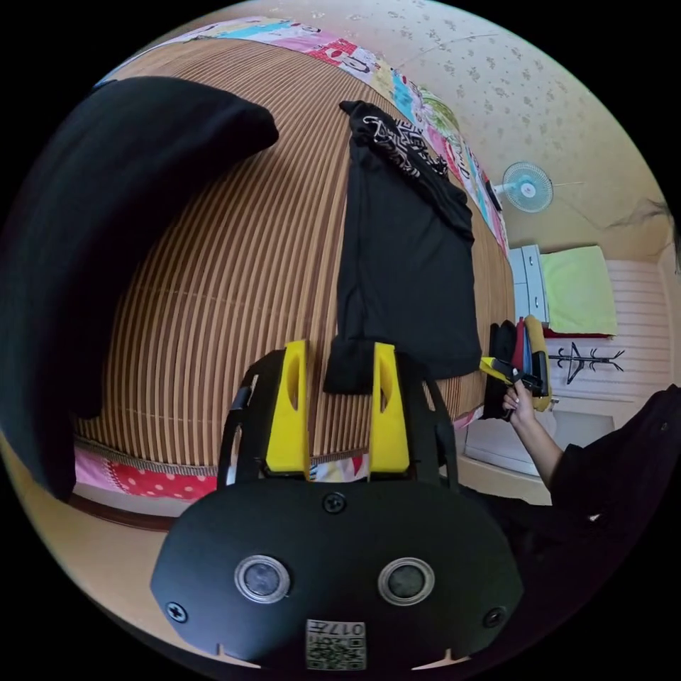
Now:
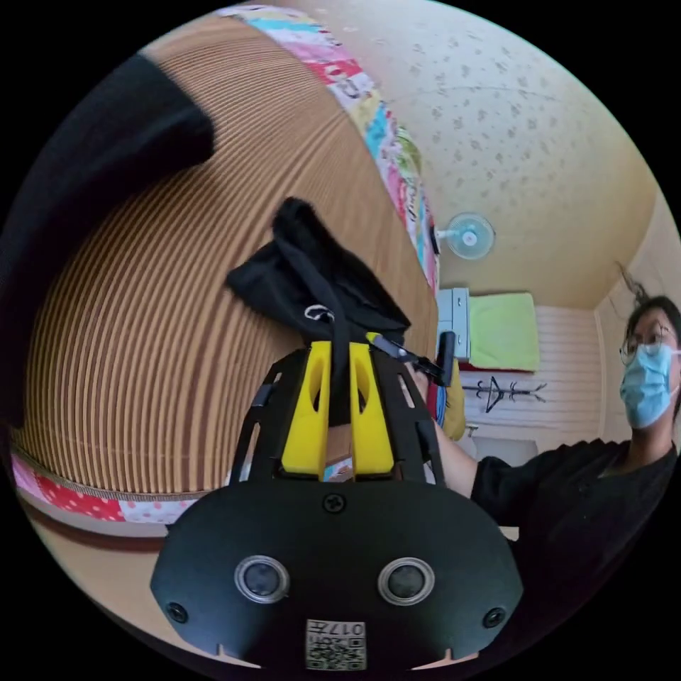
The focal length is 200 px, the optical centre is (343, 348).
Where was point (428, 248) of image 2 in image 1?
[489, 205]
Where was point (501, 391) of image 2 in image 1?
[582, 360]
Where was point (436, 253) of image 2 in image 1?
[498, 210]
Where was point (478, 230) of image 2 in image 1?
[534, 179]
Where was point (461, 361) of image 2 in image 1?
[543, 326]
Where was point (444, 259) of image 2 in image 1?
[507, 215]
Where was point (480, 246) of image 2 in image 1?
[540, 197]
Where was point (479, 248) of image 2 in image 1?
[540, 199]
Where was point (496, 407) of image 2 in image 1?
[576, 378]
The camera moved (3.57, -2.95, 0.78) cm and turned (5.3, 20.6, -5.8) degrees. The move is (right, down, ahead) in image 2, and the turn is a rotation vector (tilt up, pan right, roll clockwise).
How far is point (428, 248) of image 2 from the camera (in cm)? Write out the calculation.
In image 1: (489, 205)
Lens distortion: too large to triangulate
Estimated depth ≈ 110.8 cm
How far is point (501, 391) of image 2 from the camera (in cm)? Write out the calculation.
In image 1: (582, 360)
Lens distortion: too large to triangulate
Estimated depth ≈ 182.2 cm
